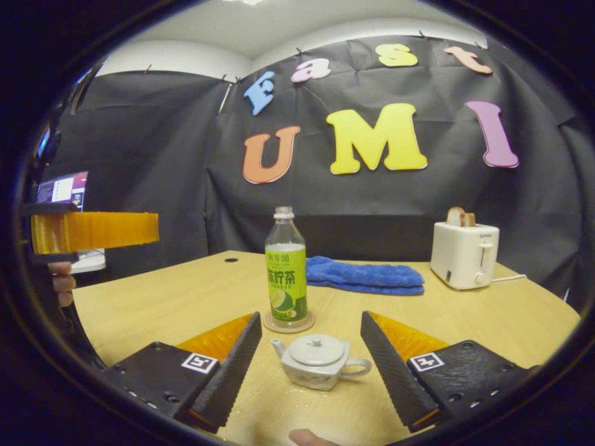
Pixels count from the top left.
<question>Give me the range from the camera to the spot at <453, 223>.
1) 401 mm 2) 692 mm</question>
<answer>1</answer>
<question>If I'm looking through this camera, how far away is the spot at <340, 255>?
1) 694 mm 2) 67 mm 3) 147 mm 4) 319 mm</question>
<answer>1</answer>
<question>How much extra depth does the spot at <248, 158> have over the spot at <210, 354>?
1) 443 mm 2) 819 mm</question>
<answer>2</answer>
<question>Now determine: the spot at <190, 209> or the spot at <399, 224>, which is farther from the camera?
1) the spot at <399, 224> 2) the spot at <190, 209></question>
<answer>2</answer>
<question>Give me the range from the camera to the spot at <305, 115>.
1) 1116 mm 2) 364 mm 3) 529 mm 4) 768 mm</question>
<answer>4</answer>
